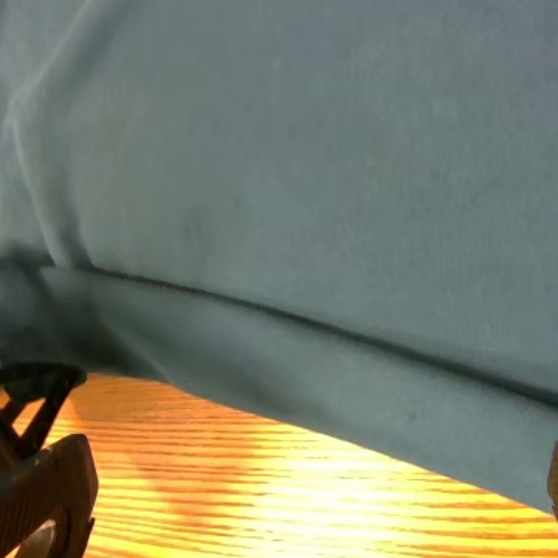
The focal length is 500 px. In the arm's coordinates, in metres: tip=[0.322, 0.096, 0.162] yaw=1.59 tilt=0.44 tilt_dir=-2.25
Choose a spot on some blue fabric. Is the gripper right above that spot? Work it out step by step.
Blue fabric: pixel (436, 223)
Where the gripper would land: (450, 299)
Error right in the picture ~ -0.008 m
Error up in the picture ~ 0.038 m
Picture right, in the arm's axes = (cos(yaw), sin(yaw)) = (cos(1.59), sin(1.59)) = (-0.019, 1.000)
Picture up, in the arm's axes = (-sin(yaw), cos(yaw)) = (-1.000, -0.019)
Move = error right * picture right + error up * picture up = -0.008 * (-0.019, 1.000) + 0.038 * (-1.000, -0.019) = (-0.038, -0.009) m
Target = tip + move = (0.322, 0.096) + (-0.038, -0.009) = (0.284, 0.087) m
Length of the move = sqrt((-0.038)**2 + (-0.009)**2) = 0.039 m
Lined up (within 0.02 m)? 0.039 >= 0.02, so no
